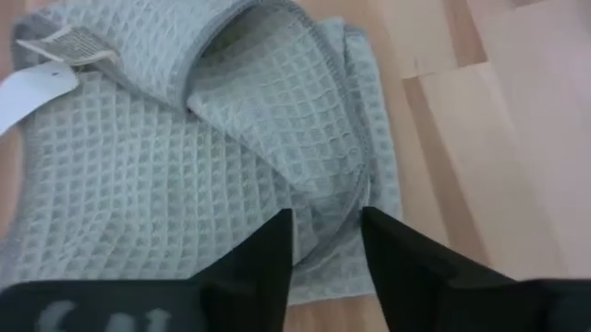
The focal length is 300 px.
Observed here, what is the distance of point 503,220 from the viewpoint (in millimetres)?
130

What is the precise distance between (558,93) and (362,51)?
0.094 metres

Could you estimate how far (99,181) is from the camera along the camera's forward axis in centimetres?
14.4

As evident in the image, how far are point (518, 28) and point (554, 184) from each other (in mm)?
81

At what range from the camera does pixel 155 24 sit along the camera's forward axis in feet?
0.431

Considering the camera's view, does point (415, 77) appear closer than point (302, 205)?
No

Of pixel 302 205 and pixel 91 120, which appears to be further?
pixel 91 120

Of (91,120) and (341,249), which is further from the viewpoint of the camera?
(91,120)

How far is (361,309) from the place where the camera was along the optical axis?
0.128 meters

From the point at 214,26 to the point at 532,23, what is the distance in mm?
156

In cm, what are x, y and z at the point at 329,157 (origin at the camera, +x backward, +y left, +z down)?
(-12.8, -1.3, -0.5)

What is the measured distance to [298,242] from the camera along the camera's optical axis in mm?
127

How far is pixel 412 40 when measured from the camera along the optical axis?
15.6cm

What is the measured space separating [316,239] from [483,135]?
9.3 cm

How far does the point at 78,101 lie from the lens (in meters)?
0.152

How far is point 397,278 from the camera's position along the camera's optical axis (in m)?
0.076

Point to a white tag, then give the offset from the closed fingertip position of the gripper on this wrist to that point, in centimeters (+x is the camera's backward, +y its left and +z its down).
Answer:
(38, 78), offset (-4.0, 14.1, -6.5)

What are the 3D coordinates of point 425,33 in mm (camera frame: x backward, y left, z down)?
(-156, -67, -71)
